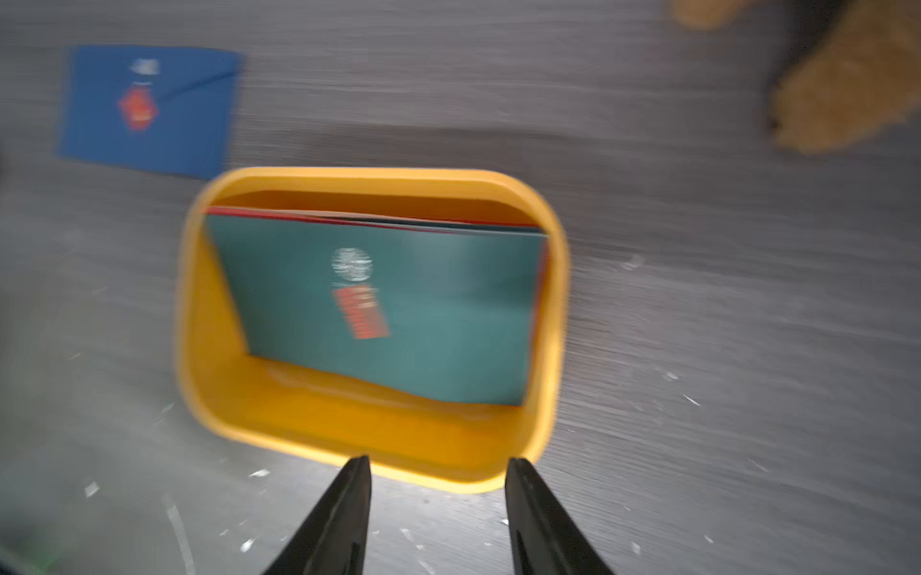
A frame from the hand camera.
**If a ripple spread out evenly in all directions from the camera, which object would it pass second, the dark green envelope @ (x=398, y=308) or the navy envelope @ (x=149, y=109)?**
the navy envelope

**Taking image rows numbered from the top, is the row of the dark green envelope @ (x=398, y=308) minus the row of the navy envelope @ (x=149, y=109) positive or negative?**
positive

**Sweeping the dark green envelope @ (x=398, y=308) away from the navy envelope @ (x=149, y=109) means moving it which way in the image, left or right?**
right

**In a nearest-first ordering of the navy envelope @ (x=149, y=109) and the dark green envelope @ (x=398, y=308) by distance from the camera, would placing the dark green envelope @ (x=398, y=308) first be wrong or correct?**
correct

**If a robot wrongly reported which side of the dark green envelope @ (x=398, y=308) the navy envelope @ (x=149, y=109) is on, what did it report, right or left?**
right

